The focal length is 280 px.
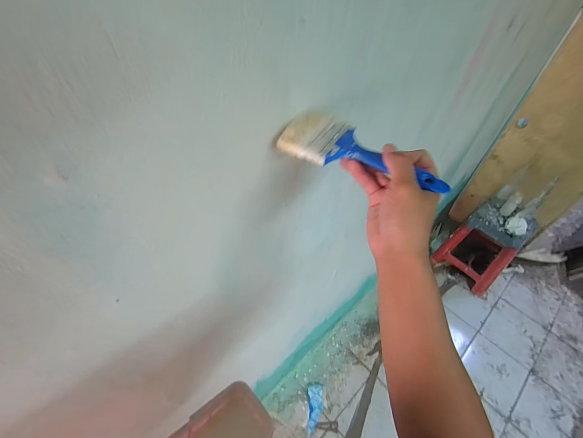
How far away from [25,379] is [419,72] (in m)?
0.718

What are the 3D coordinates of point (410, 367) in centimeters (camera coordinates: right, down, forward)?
(12.6, 15.7, 30.1)

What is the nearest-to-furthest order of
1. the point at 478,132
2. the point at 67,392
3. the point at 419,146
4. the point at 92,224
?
the point at 92,224 < the point at 67,392 < the point at 419,146 < the point at 478,132

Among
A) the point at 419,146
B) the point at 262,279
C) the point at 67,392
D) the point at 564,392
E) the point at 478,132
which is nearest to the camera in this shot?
the point at 67,392

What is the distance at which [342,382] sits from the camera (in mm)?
1395

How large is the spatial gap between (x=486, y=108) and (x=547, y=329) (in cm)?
128.9

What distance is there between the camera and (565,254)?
183.1 cm

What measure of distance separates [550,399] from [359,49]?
6.038 ft

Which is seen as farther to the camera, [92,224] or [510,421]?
[510,421]

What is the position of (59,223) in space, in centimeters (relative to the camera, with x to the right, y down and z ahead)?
(-19.3, 0.4, 23.7)

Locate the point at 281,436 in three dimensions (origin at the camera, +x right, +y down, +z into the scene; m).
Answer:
(-0.040, 0.940, 1.230)

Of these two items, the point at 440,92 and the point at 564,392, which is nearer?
the point at 440,92

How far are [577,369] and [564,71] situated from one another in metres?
1.489

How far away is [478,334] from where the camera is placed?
5.011 feet

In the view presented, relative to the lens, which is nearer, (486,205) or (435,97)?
(435,97)

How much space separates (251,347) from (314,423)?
2.376 feet

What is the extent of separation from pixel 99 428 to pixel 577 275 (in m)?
2.464

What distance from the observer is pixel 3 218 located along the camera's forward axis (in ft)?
0.684

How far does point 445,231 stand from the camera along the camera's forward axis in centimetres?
202.8

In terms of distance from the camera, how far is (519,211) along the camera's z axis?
4.731 ft

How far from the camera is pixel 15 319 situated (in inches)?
10.14

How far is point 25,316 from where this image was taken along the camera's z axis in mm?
264

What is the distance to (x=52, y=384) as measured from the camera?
336mm
